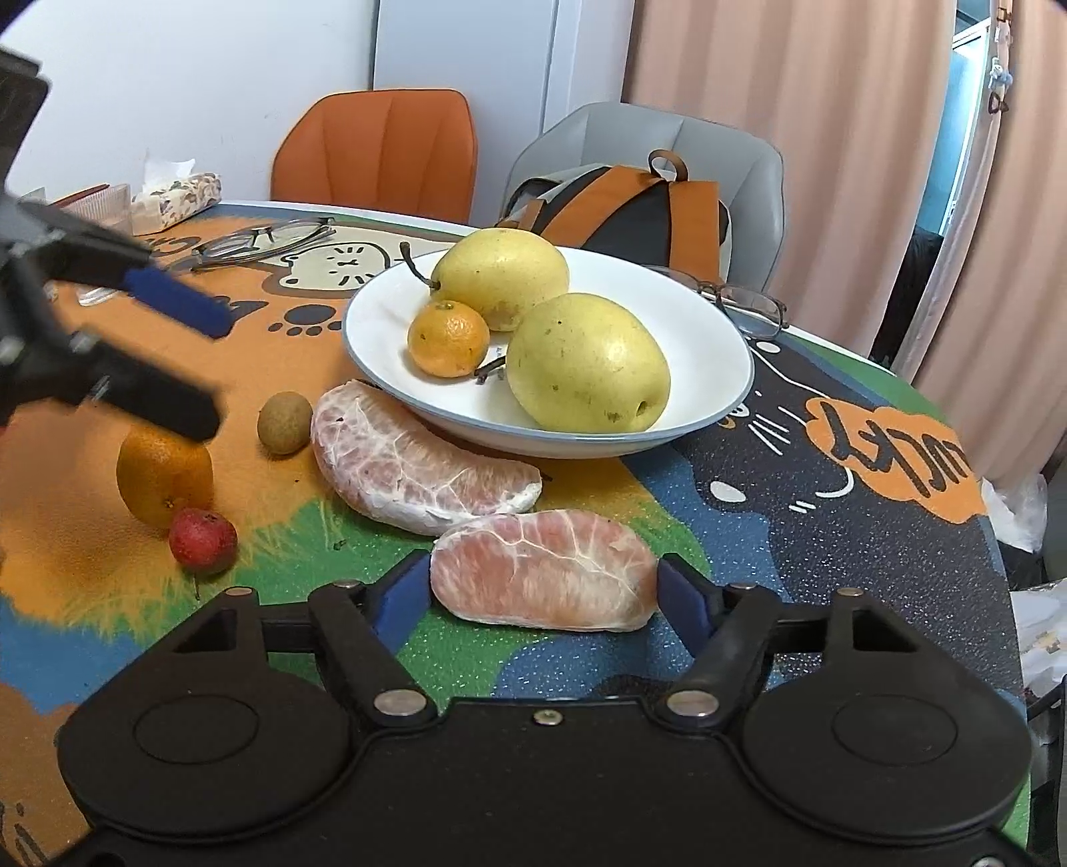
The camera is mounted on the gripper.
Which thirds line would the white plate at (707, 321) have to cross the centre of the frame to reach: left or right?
Left
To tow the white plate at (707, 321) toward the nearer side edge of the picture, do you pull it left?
No
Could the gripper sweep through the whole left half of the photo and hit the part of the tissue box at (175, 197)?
Yes
